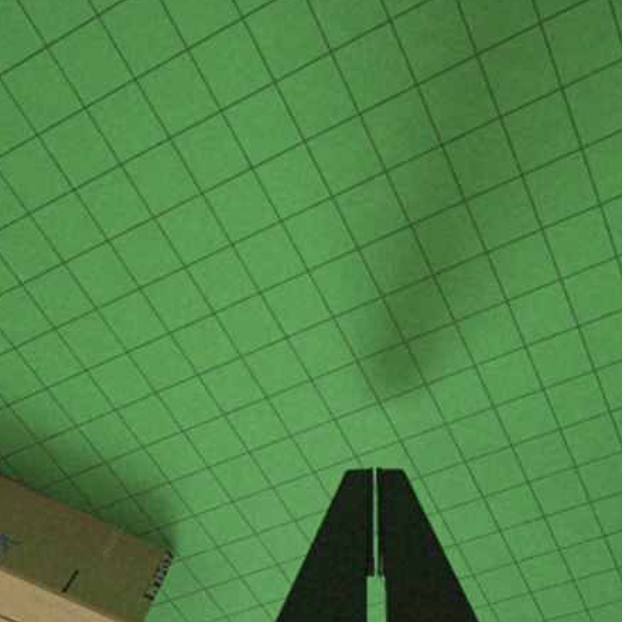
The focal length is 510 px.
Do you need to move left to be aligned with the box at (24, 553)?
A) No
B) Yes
B

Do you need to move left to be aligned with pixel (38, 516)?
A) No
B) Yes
B

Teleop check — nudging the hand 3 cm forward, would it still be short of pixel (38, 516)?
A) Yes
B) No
B

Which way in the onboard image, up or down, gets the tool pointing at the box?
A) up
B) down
B

